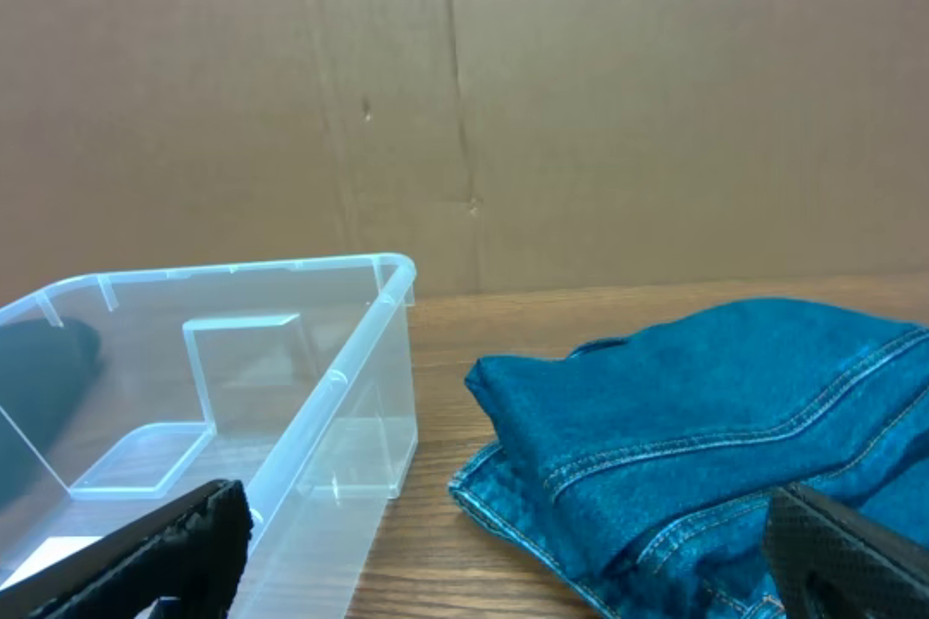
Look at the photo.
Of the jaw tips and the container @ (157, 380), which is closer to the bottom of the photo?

The jaw tips are closer to the bottom edge than the container @ (157, 380).

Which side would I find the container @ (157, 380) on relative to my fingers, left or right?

Easy: left.

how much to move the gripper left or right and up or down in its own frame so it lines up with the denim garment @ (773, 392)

It's 16.7 centimeters right and 12.4 centimeters down in the gripper's frame.

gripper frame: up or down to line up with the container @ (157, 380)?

In the gripper's own frame, the vertical direction toward the container @ (157, 380) is down.

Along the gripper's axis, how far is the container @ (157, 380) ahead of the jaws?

Around 29.7 centimeters forward.

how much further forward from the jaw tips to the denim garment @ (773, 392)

Estimated 22.6 centimeters.

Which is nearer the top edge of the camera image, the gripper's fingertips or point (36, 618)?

The gripper's fingertips are nearer the top of the camera image than point (36, 618).

